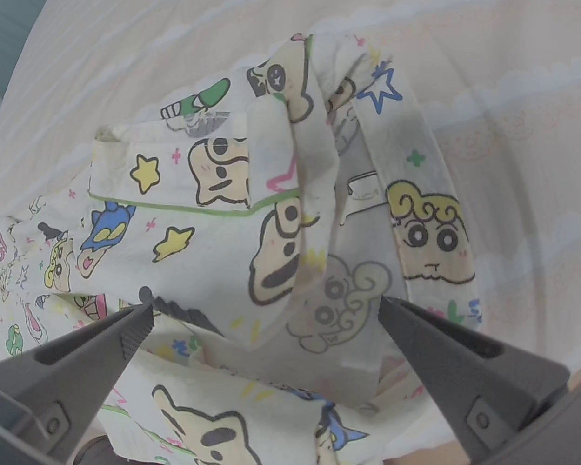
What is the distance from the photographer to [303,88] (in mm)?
83

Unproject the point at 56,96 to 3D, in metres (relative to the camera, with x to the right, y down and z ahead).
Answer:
(-0.295, -0.159, 0.185)

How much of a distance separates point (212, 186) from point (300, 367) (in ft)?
0.31

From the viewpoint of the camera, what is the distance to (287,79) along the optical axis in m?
0.09

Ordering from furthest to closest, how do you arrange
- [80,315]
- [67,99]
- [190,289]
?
[67,99] > [80,315] > [190,289]

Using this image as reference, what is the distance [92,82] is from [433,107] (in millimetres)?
294

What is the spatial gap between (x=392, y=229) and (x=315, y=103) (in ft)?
0.20

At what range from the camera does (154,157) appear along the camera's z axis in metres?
0.12

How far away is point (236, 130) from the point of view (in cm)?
10.7

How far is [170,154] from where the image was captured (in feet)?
0.37

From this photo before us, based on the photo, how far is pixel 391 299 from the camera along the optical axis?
9.4 cm

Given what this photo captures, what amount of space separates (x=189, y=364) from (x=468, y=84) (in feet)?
0.67

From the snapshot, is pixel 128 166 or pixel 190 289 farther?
pixel 128 166

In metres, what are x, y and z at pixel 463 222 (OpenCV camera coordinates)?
(0.072, -0.002, 0.091)

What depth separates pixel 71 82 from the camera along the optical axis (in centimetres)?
17.7

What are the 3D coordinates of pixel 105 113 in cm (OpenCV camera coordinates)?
(-15.8, -9.6, 15.3)

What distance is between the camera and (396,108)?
10.2 cm

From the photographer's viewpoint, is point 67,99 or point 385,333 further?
point 67,99

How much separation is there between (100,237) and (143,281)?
2.19 inches

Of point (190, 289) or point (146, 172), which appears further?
point (146, 172)

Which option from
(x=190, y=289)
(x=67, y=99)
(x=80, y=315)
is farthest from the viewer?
(x=67, y=99)

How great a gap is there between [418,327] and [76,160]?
262 mm

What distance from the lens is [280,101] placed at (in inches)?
3.28
